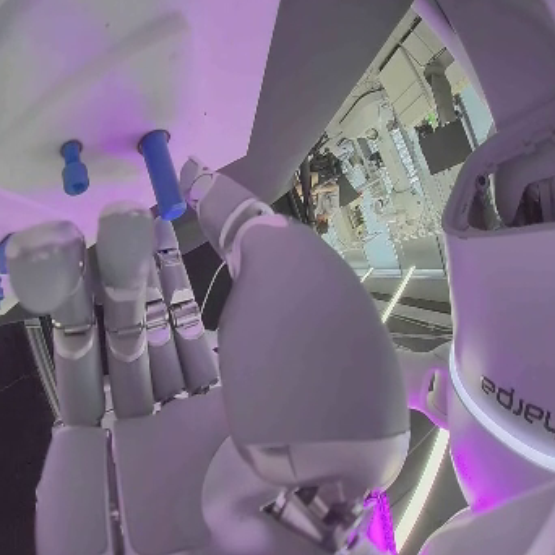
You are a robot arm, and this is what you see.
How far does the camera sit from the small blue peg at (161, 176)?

4.1 in.

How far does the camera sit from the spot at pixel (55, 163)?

2.6 in.

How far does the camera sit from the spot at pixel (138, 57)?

2.4 in.

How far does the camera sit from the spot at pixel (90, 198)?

4.4 in.

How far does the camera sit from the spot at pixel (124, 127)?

3.4 in.

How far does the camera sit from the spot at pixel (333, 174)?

103.7 in.

